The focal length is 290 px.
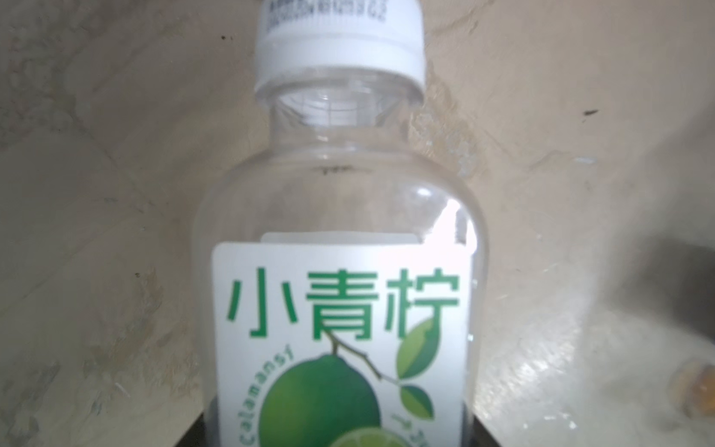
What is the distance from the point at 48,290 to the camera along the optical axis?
158mm

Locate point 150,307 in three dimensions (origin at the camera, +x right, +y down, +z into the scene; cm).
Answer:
(-12.0, 4.5, 15.6)

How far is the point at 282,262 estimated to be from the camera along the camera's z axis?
54 millimetres

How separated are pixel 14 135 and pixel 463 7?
272mm

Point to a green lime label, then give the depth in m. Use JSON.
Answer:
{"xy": [339, 289], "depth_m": 0.055}

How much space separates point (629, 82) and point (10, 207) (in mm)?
351

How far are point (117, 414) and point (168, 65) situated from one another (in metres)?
0.193

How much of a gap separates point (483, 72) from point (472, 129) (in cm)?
2.8

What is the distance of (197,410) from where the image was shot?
154mm

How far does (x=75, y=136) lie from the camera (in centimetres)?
15.9

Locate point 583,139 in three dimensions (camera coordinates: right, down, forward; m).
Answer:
(0.111, -0.039, 0.152)

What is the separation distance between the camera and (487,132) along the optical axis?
153mm

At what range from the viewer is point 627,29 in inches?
6.01

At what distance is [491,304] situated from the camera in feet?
0.498

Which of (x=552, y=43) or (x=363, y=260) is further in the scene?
(x=552, y=43)

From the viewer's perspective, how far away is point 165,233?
15.7cm
